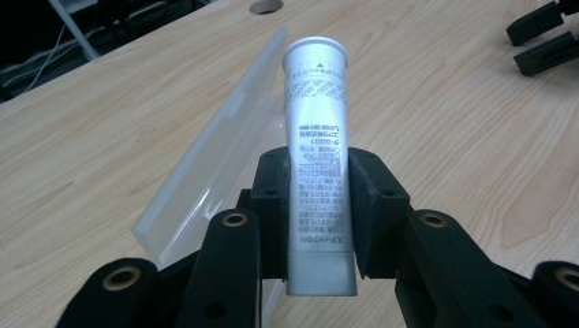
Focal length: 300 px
> From where this photo was taken, how far away is pixel (x=470, y=52)? [inches] Leave out the unit.
12.0
> Find the distance between pixel (x=71, y=19) and the camera. [inches] Leave out the unit.
58.6
> I need the actual distance from pixel (x=470, y=52) to pixel (x=34, y=256), not the on-screen one. [inches] Leave out the unit.
16.9
> Checking: how far is pixel (x=280, y=156) from my camera right now? [inches] Leave out the unit.
3.9
> So how far away from us is pixel (x=246, y=129) in this picture? [inches] Leave out the unit.
10.3
